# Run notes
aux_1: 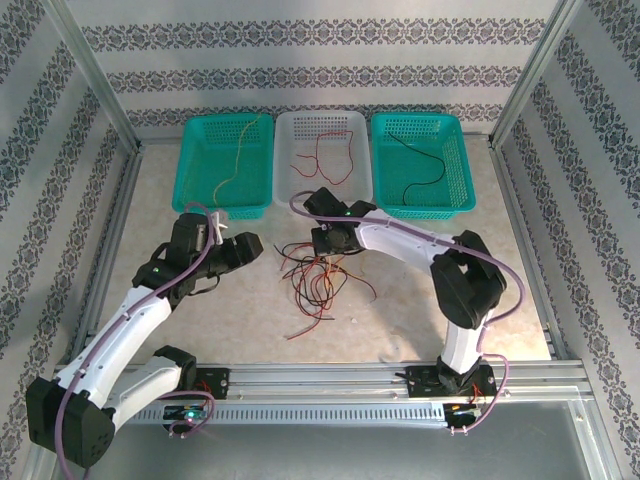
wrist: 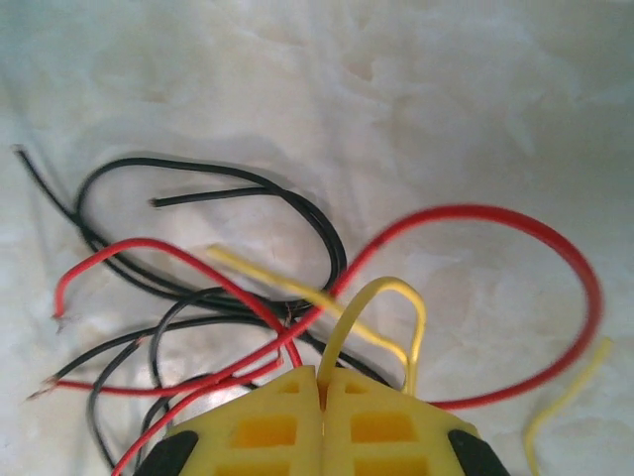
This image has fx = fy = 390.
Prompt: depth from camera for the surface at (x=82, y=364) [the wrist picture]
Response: approximately 0.18 meters

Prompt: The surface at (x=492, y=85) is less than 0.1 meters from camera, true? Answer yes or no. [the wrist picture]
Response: no

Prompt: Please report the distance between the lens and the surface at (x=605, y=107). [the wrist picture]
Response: approximately 0.15 meters

